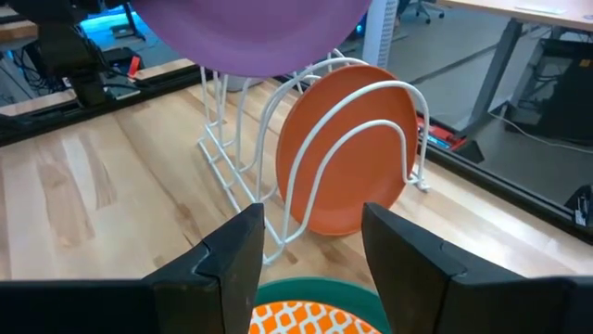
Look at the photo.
### Tell me the distance from the viewpoint to the spot at (290, 258).
Around 34.8 centimetres.

### How far off is the spot at (228, 273) from the spot at (578, 114)?
Around 239.8 centimetres, point to point.

### For this image, determine the depth of the spot at (578, 114).
175.4 centimetres from the camera.

### Tell me if the spot at (467, 19) is beyond 160 centimetres from the camera. Write 1 for yes and 0 for no.
1

### From where this photo was taken, how far away is the spot at (228, 273)?
The spot at (228, 273) sits about 6.3 centimetres away.

### From this vantage point, how far off is the spot at (234, 16)?
Close to 24.3 centimetres.

### does the camera sit more than 300 centimetres from the spot at (30, 48)
Write 1 for yes and 0 for no.
0

### Give me the depth of the spot at (94, 260).
It's roughly 35.3 centimetres from the lens.

